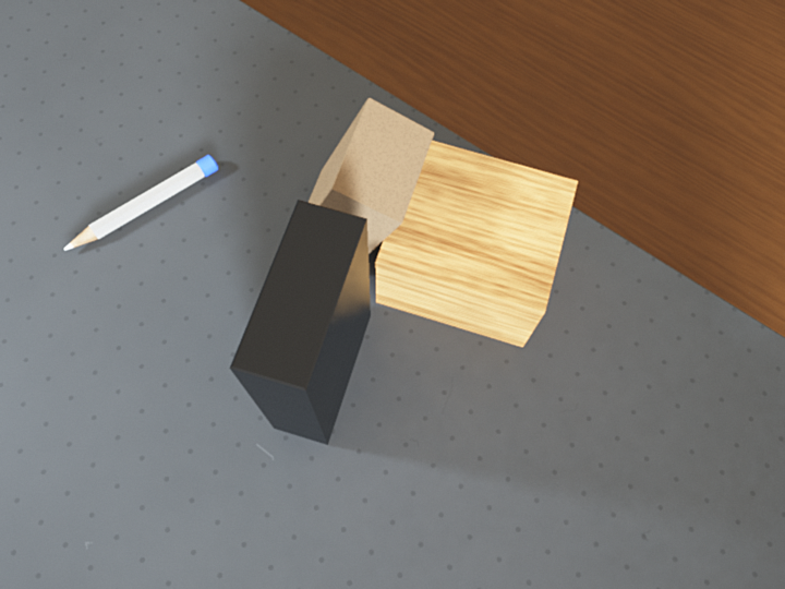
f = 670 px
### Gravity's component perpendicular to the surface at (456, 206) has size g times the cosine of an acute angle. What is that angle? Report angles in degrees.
0

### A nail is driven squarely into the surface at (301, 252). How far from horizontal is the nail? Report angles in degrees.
90

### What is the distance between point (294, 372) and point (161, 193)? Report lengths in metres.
0.193

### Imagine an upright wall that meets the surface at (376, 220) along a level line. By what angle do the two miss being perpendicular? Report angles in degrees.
90

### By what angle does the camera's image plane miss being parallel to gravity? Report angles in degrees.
68

